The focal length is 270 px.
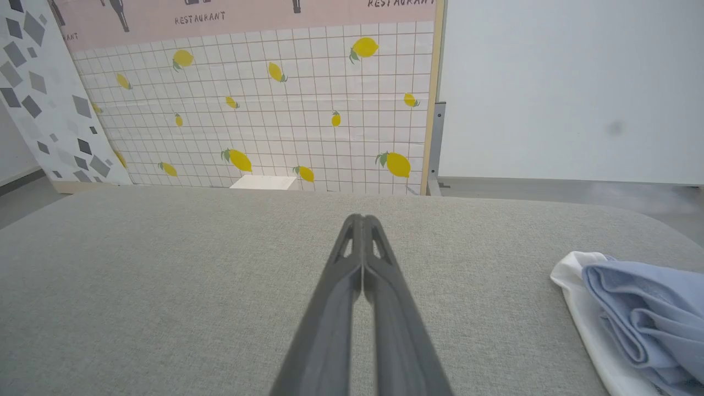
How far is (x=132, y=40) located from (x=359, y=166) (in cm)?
86.3

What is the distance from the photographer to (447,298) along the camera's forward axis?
24.8 centimetres

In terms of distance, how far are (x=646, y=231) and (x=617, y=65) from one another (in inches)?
31.89

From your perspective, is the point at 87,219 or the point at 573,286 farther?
the point at 87,219

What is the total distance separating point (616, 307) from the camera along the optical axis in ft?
0.612

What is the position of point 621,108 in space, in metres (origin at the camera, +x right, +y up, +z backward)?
(0.903, 0.299, -0.875)

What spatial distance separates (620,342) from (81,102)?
1.577 meters

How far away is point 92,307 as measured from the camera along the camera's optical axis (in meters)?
0.258

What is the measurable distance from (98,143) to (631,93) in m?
2.009

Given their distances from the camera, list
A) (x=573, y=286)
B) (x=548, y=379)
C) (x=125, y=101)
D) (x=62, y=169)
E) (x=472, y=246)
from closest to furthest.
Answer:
1. (x=548, y=379)
2. (x=573, y=286)
3. (x=472, y=246)
4. (x=125, y=101)
5. (x=62, y=169)

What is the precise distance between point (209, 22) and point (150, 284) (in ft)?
2.737

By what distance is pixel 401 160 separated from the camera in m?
0.909

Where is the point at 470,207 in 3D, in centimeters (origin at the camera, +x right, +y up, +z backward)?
(17.3, -1.4, -39.7)

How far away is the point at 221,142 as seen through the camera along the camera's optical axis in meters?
1.006

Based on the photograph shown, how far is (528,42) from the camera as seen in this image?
0.837m

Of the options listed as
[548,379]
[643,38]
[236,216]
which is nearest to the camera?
[548,379]

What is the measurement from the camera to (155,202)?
45.6 cm

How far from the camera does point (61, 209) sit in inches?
18.48

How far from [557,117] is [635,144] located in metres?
0.300

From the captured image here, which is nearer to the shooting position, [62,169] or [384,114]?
[384,114]

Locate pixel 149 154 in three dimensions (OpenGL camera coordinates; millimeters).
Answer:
(-831, 178, -1097)

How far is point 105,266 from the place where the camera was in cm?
30.9
